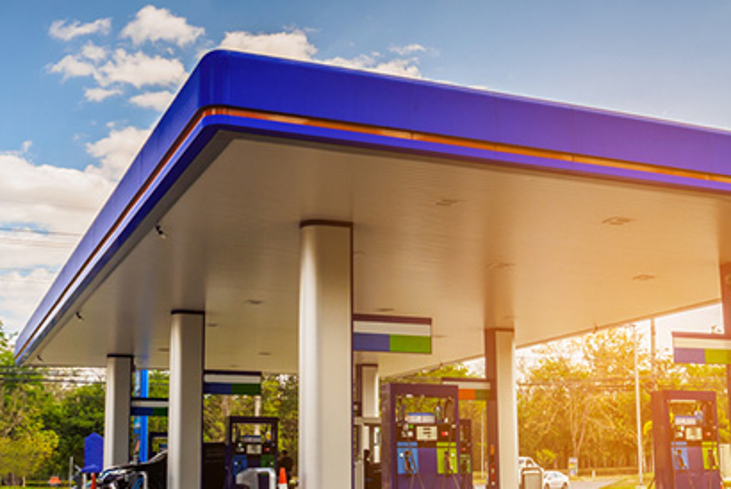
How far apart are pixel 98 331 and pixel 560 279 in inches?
542

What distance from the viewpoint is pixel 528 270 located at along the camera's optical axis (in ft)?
66.2

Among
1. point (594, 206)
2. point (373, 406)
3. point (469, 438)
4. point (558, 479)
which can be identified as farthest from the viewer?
point (558, 479)

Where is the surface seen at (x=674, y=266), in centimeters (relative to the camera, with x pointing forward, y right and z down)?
(1960, 654, 47)

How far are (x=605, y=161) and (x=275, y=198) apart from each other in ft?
16.7

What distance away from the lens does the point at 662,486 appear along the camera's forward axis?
17.7 m

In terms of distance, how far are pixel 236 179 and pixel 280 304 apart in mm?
10657

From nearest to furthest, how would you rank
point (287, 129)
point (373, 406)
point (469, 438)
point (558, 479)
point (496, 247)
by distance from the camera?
point (287, 129)
point (496, 247)
point (469, 438)
point (373, 406)
point (558, 479)

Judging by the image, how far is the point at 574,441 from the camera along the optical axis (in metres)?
63.3

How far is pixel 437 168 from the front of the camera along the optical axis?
1301 centimetres

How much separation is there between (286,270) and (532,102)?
8707 millimetres

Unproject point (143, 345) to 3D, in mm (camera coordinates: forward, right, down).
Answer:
(30100, -7011, 3201)

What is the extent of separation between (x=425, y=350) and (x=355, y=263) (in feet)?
11.2

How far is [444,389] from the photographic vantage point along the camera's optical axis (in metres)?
16.9

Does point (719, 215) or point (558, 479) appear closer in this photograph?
point (719, 215)

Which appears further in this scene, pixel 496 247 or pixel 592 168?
pixel 496 247

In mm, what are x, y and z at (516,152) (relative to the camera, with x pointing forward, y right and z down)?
(12573, 2017, -1225)

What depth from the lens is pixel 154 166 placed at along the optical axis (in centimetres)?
1366

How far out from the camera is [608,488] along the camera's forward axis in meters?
43.0

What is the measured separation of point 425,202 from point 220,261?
5.73 meters

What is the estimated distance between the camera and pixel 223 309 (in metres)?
24.6

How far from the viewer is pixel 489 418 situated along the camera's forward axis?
26372 mm
